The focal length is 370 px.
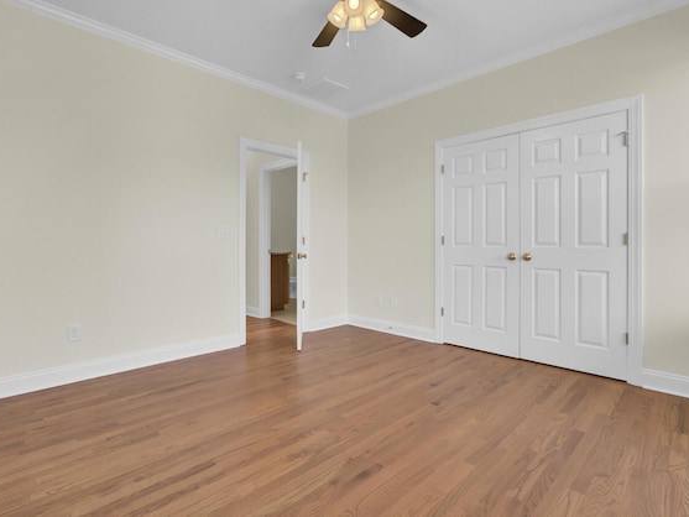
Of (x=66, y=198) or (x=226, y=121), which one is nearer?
(x=66, y=198)

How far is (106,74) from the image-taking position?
2.98m

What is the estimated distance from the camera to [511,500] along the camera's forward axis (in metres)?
1.56

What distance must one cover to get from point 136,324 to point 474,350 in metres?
3.14

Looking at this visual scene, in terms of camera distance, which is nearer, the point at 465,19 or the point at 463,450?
the point at 463,450

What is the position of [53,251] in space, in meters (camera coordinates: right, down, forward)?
(-2.16, -0.05, 2.74)

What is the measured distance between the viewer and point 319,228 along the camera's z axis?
469cm

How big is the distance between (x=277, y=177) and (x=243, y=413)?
5276 millimetres

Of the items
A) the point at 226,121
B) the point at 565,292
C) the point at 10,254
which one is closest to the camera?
the point at 10,254

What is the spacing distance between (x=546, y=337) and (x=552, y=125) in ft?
5.99

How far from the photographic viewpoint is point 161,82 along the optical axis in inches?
129

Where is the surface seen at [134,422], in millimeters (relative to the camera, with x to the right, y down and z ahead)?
(-1255, 978, 2210)

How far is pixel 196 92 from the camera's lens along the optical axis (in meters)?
3.51

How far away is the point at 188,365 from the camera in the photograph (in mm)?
3261

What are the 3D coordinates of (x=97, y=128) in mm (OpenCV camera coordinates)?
(-1961, -1034, 2930)

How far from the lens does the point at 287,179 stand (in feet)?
23.1

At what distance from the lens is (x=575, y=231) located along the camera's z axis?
3.11m

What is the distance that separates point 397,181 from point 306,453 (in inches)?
128

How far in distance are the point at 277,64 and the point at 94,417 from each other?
10.7 feet

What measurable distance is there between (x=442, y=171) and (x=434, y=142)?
1.09 ft

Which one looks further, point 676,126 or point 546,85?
point 546,85

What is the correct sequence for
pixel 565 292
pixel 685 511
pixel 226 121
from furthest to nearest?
pixel 226 121
pixel 565 292
pixel 685 511

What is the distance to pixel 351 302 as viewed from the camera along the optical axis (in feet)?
16.3
